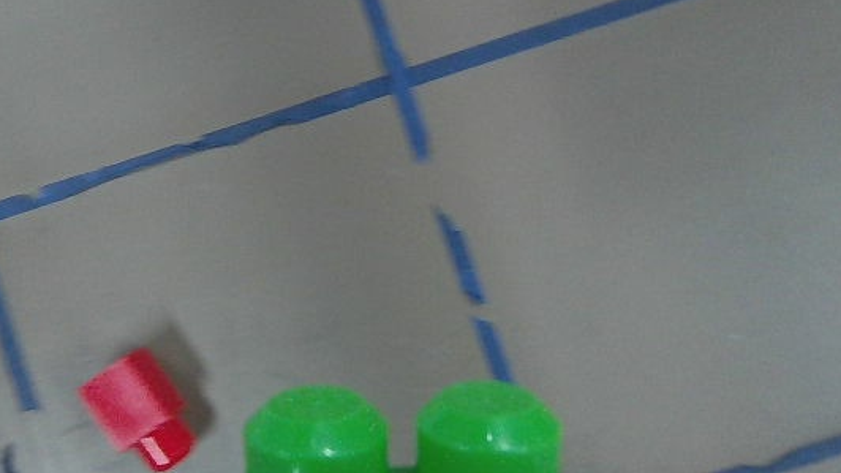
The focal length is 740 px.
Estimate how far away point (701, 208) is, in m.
0.367
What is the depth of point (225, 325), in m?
0.378
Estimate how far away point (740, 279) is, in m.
0.366
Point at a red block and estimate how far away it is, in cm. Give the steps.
Pixel: (131, 397)
Edges: (109, 368), (176, 462)
Span in the image = √((176 − 109)² + (462 − 368)²) = 115 px
Actual span ≈ 5.6 cm
Depth = focal length × actual span ÷ span in the image = 740 × 5.6 ÷ 115 = 36.0 cm
